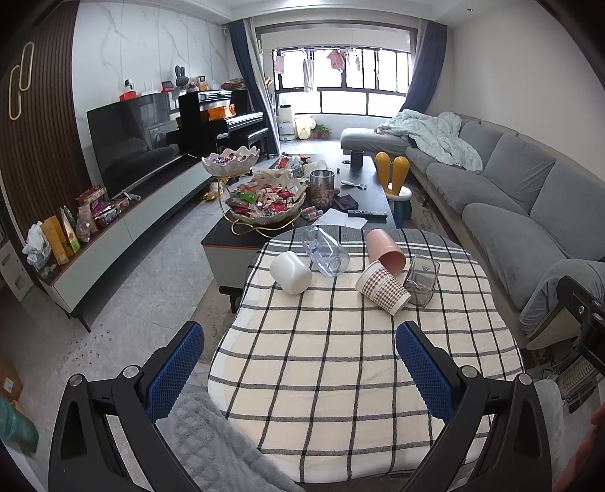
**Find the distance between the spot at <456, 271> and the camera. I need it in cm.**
The distance from the camera to the spot at <456, 271> is 48.2 centimeters.

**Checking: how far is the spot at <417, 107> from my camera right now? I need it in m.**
The spot at <417, 107> has a depth from the camera of 2.460 meters.

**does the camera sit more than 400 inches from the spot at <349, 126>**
no

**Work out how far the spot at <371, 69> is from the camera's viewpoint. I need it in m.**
Seen from the camera, the spot at <371, 69> lies at a depth of 3.232 meters.

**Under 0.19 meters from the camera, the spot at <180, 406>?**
no

